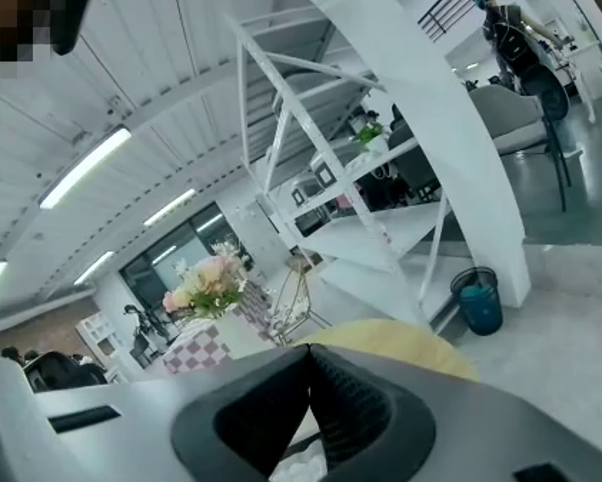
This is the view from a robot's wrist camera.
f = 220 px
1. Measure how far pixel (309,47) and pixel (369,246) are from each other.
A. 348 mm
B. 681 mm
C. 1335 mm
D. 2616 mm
C. 1335 mm
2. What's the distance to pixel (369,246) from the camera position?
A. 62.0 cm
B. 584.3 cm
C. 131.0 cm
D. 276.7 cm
C. 131.0 cm
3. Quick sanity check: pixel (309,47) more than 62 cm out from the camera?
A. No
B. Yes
B. Yes
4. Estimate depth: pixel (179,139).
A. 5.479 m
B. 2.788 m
B. 2.788 m
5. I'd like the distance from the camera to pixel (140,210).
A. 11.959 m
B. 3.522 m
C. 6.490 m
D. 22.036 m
B. 3.522 m
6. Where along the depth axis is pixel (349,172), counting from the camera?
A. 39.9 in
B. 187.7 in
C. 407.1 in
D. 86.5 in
A. 39.9 in
